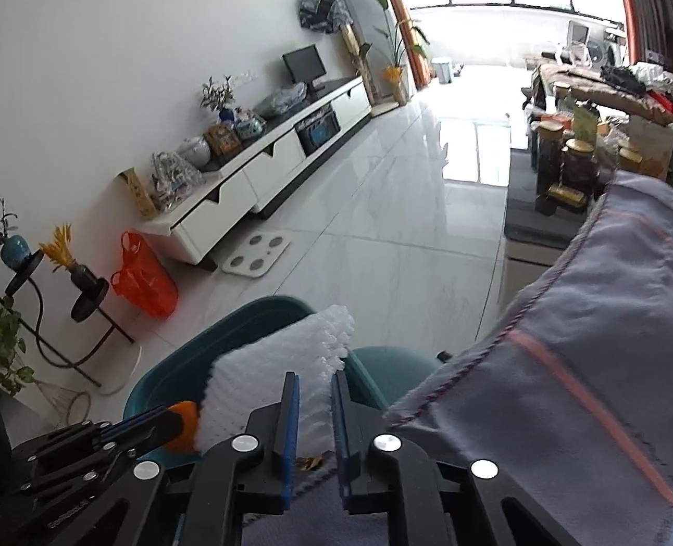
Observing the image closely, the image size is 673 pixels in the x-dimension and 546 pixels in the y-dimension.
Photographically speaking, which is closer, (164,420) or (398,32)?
(164,420)

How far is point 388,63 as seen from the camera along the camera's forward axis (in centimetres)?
255.6

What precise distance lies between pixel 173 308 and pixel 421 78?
325.0 centimetres

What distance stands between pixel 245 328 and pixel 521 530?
0.858ft

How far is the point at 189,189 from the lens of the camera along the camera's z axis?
1.47 meters

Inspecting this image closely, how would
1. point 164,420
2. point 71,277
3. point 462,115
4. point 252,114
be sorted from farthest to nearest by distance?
point 462,115 > point 252,114 > point 71,277 > point 164,420

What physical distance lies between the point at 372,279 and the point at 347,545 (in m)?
1.16

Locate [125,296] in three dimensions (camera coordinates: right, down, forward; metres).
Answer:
(-0.979, 0.094, 1.256)

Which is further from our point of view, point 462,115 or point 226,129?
point 462,115

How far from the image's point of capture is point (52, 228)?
1043mm

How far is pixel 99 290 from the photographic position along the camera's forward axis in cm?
112.8

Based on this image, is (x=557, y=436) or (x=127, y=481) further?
(x=557, y=436)

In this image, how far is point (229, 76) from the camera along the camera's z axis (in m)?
1.68

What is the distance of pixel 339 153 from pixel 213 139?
918mm

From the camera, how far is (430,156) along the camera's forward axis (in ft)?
6.07

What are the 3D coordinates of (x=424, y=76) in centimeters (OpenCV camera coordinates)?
(98.1, -213.8, 291.1)

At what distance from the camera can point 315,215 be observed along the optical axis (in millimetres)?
1665

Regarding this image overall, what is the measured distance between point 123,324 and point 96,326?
156 millimetres

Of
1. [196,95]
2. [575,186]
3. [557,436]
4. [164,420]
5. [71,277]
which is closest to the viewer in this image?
[557,436]

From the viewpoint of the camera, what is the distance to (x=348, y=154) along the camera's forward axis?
7.014 feet

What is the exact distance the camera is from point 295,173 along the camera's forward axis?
1886 millimetres

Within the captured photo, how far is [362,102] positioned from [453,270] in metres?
1.92

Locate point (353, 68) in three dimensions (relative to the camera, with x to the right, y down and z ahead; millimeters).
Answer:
(216, -2093, 2784)
